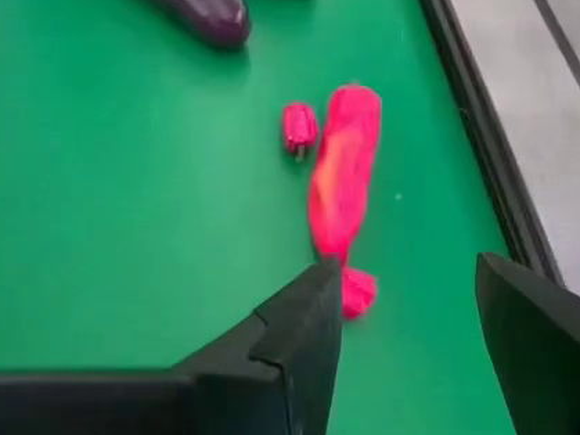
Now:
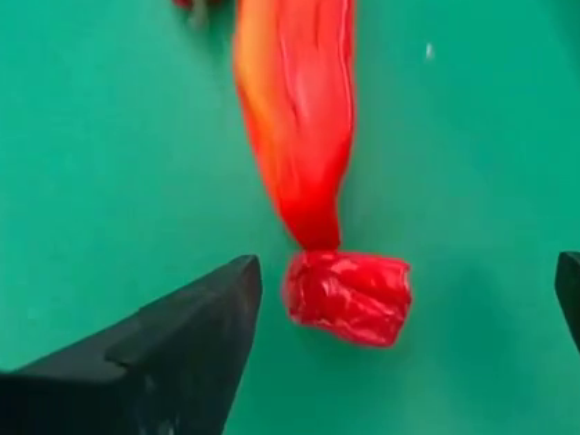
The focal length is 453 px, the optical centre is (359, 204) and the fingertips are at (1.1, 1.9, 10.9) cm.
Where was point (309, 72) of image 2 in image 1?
[349, 192]
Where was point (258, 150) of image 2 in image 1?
[318, 221]
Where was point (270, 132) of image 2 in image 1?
[326, 213]
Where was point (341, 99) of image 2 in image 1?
[360, 204]
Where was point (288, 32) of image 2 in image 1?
[343, 175]
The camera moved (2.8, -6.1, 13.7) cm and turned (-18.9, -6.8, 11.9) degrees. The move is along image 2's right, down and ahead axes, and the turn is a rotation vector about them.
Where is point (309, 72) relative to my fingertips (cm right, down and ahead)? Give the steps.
Match in image 1: (349, 192)
Lens distortion: small
Without the rotation = (349, 192) rotated by (18.9, 6.8, -11.9) degrees = (385, 33)
Shift in x = 385 − 309 = 76 px
Pixels from centre = 385 − 359 = 26 px
Depth = (focal length × move right − pixels from centre × move ahead) ÷ shift = (453 × 2.8 − 26 × 13.7) ÷ 76 = (1268.4 − 356.2) ÷ 76 = 912.2 ÷ 76 = 12.0 cm
Right of the camera = (x − centre x) × depth ÷ focal length = (309 − 359) × 12.0 ÷ 453 = -1.3 cm
Down from the camera = (y − centre y) × depth ÷ focal length = (72 − 204) × 12.0 ÷ 453 = -3.5 cm
From the fingertips = (right, down, depth) − fingertips = (-1.3, -3.5, 12.0) − (1.1, 1.9, 10.9) = (-2.4, -5.4, 1.1) cm
Between the fingers? no
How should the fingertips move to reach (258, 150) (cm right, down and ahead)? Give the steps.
Match in image 1: (318, 221)
Lens distortion: small
Without the rotation = (318, 221) rotated by (18.9, 6.8, -11.9) degrees = (360, 72)
Shift in x = 360 − 258 = 102 px
Pixels from centre = 360 − 359 = 1 px
Depth = (focal length × move right − pixels from centre × move ahead) ÷ shift = (453 × 2.8 − 1 × 13.7) ÷ 102 = (1268.4 − 13.7) ÷ 102 = 1254.7 ÷ 102 = 12.3 cm
Right of the camera = (x − centre x) × depth ÷ focal length = (258 − 359) × 12.3 ÷ 453 = -2.7 cm
Down from the camera = (y − centre y) × depth ÷ focal length = (150 − 204) × 12.3 ÷ 453 = -1.5 cm
From the fingertips = (right, down, depth) − fingertips = (-2.7, -1.5, 12.3) − (1.1, 1.9, 10.9) = (-3.8, -3.4, 1.4) cm
Between the fingers? no
